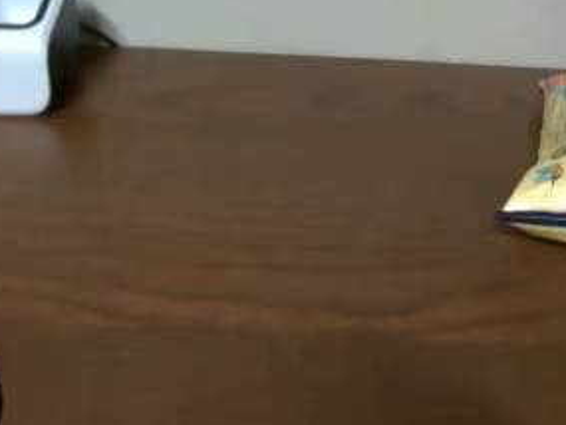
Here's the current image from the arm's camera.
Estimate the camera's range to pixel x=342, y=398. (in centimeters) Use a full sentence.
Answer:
The depth of pixel x=342, y=398 is 29.6 cm.
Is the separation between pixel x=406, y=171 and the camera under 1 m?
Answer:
yep
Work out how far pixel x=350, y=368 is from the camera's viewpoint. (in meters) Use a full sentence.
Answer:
Relative to the camera, pixel x=350, y=368 sits at a depth of 0.311 m.
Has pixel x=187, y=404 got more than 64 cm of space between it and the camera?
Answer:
nope
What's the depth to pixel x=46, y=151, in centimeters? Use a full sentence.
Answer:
Pixel x=46, y=151 appears at a camera distance of 46.1 cm.
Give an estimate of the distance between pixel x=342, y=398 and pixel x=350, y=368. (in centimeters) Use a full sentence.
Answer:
As the crow flies, pixel x=342, y=398 to pixel x=350, y=368 is 1.8 cm.
